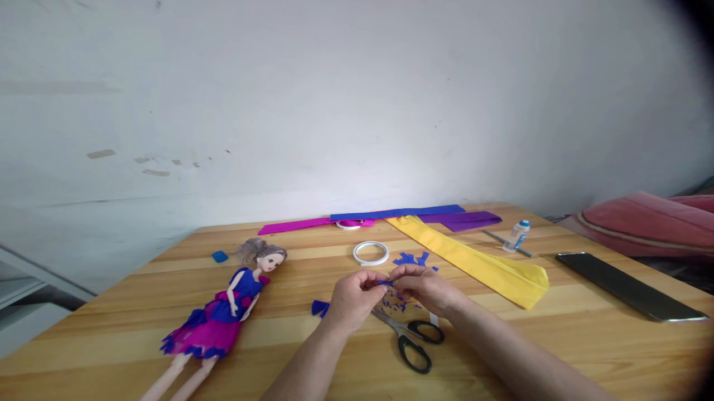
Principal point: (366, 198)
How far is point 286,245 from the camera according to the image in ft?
1.712

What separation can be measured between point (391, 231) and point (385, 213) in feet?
0.393

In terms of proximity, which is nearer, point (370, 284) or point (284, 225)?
point (370, 284)

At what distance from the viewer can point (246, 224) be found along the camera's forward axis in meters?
0.652

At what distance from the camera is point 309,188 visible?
624mm

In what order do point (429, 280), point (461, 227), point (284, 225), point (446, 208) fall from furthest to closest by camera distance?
point (446, 208) → point (284, 225) → point (461, 227) → point (429, 280)

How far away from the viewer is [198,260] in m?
0.459

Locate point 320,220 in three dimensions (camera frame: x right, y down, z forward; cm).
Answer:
(-16.2, 10.2, 62.0)

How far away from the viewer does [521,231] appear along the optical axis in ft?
1.335

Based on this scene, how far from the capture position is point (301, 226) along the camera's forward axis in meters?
0.609

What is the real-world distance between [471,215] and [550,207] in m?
0.620

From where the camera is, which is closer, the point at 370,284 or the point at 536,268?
the point at 370,284

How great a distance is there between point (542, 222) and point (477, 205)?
0.644 feet

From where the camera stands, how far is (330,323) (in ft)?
0.744

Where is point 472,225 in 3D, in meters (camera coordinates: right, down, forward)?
(0.341, 0.111, 0.564)

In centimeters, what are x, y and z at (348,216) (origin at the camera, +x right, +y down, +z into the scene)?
(-6.6, 8.2, 63.2)

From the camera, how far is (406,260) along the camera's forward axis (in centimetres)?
43.7

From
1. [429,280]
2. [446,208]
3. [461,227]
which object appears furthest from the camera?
[446,208]

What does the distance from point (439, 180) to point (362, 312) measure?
0.591 metres

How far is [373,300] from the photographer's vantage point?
0.839 ft

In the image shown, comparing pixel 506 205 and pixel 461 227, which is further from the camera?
pixel 506 205

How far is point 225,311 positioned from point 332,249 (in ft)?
0.818

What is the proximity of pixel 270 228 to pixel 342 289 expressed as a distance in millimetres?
462
